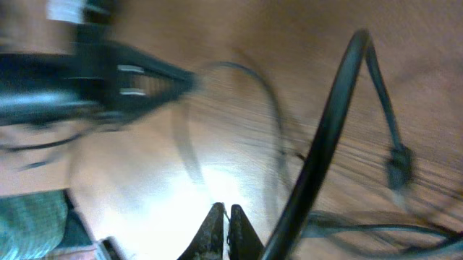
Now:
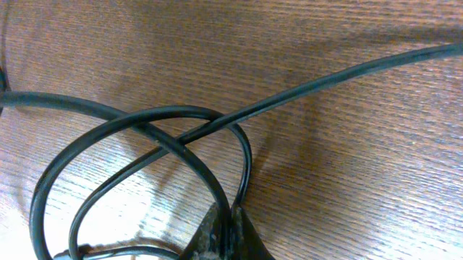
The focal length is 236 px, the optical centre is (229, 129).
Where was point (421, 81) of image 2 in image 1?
out of view
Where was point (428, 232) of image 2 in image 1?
out of view
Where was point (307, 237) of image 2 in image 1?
out of view
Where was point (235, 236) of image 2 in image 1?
on the gripper
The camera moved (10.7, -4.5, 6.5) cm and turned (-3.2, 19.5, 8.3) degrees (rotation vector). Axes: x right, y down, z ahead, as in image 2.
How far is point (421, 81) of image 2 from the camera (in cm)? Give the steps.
In image 1: out of view, so can't triangulate
Depth by eye ≈ 7.5 cm
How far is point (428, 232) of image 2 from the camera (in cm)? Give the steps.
In image 1: out of view, so can't triangulate
Depth by eye ≈ 7.8 cm
